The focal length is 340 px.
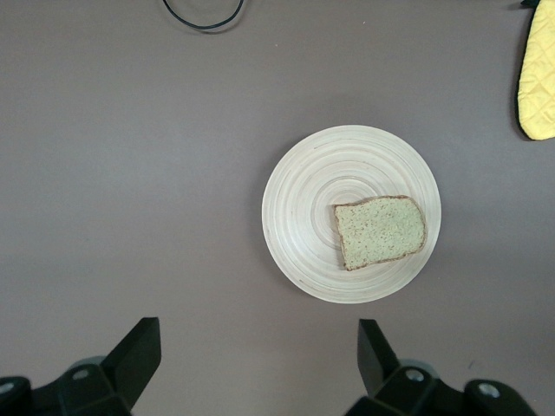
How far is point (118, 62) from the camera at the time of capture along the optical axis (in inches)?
23.10

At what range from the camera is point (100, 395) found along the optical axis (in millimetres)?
96

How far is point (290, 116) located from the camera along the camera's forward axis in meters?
0.60

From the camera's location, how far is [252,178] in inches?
23.85

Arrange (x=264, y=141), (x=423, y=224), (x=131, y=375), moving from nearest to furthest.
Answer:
1. (x=131, y=375)
2. (x=423, y=224)
3. (x=264, y=141)

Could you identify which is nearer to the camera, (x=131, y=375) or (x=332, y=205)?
(x=131, y=375)

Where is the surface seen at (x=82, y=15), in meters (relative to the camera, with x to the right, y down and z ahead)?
(-0.344, -0.343, 0.581)

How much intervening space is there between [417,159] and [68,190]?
616 mm

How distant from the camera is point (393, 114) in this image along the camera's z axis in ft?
1.95

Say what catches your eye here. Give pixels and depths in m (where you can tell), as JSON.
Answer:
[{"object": "black cable", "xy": [205, 28]}, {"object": "light-wood plate", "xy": [303, 225], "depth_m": 0.592}]

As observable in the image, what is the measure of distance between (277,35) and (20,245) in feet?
1.98

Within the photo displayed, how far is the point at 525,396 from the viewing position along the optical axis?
2.059 ft

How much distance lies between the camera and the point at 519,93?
1.880 ft

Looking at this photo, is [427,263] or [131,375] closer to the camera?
[131,375]

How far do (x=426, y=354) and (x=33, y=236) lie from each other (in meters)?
0.76

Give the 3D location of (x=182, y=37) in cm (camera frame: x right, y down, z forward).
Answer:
(-17.1, -30.4, 58.2)

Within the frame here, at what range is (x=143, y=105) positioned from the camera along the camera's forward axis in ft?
1.94

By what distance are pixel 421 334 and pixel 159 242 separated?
515 mm
